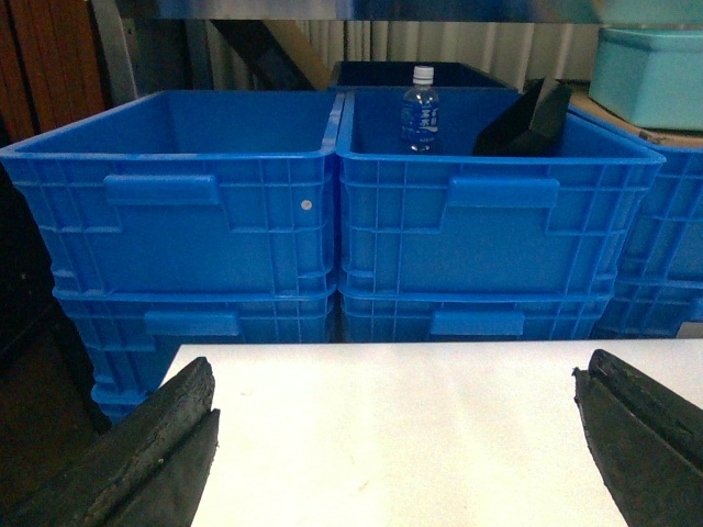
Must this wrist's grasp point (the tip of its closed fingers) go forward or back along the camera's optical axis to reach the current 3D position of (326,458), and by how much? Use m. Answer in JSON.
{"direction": "forward", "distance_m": 0.273}

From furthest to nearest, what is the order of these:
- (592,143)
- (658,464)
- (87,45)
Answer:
1. (87,45)
2. (592,143)
3. (658,464)

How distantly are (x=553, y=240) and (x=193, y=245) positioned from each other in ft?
1.198

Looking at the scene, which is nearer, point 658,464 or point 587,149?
point 658,464

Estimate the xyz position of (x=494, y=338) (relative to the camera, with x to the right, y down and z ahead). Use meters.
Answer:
(0.156, 0.077, 0.519)

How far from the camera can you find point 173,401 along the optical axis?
8.3cm

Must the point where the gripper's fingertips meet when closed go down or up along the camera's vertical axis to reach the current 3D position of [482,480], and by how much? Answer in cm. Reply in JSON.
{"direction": "down", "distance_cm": 14.4}

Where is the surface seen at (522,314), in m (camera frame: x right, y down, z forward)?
(0.179, 0.047, 0.495)

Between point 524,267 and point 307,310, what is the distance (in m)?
0.239

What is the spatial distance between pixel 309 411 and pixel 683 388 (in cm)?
37.2

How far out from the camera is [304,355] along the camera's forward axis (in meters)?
0.482

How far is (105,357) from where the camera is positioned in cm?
52.4

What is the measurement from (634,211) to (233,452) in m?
0.446

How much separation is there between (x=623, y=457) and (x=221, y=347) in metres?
0.455

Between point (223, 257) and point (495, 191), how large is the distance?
27.5 centimetres

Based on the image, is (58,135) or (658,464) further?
(58,135)

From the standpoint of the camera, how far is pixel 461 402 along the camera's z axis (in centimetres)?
42.6

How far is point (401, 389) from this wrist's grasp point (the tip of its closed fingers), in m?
0.355

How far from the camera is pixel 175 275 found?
1.532ft

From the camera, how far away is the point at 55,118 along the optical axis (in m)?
0.748

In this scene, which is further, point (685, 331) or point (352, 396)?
point (685, 331)

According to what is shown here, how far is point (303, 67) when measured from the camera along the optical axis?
3.980ft

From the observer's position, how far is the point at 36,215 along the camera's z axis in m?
0.438

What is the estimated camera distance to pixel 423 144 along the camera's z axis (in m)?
0.728

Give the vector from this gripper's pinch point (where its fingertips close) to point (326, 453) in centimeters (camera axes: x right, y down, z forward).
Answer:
(-3.7, 13.1, 27.6)

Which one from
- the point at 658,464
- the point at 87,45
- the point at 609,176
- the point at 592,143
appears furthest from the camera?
the point at 87,45

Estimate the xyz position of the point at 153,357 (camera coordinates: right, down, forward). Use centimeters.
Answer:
(-24.5, 10.1, 52.6)
